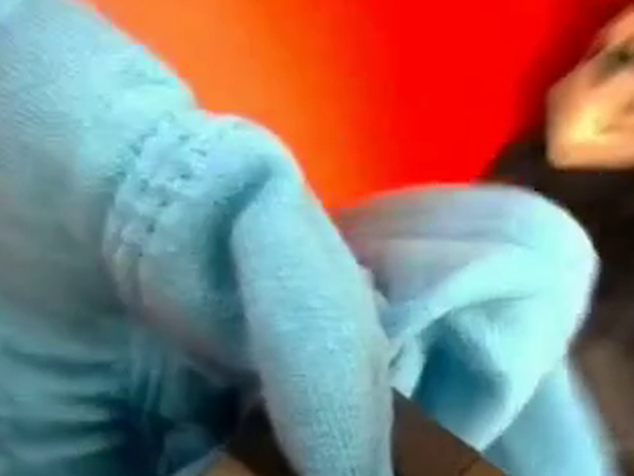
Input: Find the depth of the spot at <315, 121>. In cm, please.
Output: approx. 24 centimetres
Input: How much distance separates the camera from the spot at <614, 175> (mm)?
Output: approx. 275 millimetres
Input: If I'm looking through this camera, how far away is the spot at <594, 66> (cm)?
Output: approx. 28 centimetres
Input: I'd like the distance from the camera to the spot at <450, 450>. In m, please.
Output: approx. 0.07 metres
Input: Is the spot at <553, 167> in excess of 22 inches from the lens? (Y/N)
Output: N
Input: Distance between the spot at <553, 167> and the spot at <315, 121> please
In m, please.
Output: approx. 0.11 metres
